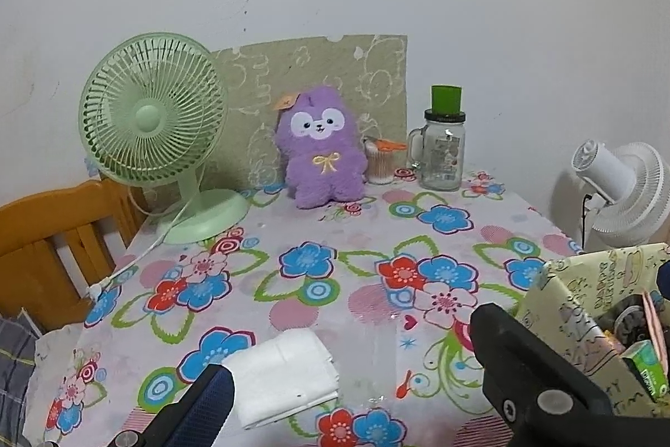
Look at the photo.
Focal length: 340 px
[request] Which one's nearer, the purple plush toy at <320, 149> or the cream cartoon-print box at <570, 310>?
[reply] The cream cartoon-print box
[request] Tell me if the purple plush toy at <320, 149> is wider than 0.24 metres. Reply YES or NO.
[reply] NO
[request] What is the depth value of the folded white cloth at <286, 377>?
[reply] 0.262 metres
